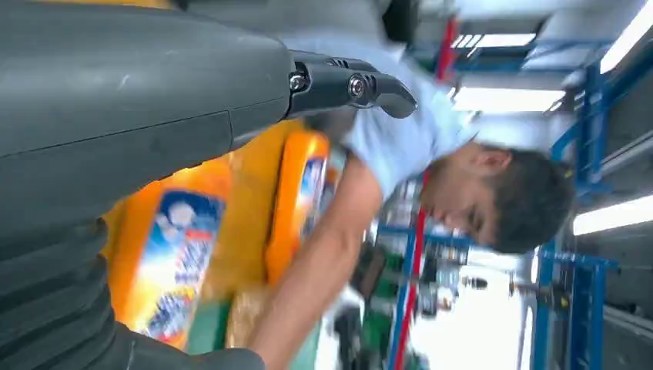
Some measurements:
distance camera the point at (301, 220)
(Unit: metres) That's 0.527m.
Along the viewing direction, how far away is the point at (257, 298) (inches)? Roughly 21.2in from the viewpoint.
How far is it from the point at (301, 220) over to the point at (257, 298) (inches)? I'd say 5.9in.
